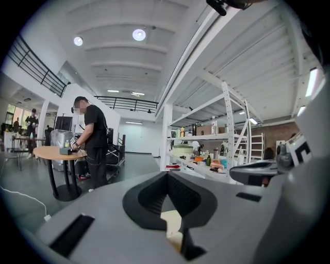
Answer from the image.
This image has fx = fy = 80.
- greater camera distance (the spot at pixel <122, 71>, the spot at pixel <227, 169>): The spot at pixel <122, 71>
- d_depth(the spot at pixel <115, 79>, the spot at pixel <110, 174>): 305 centimeters
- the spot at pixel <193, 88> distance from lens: 194 centimeters
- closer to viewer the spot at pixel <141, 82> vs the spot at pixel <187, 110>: The spot at pixel <187, 110>
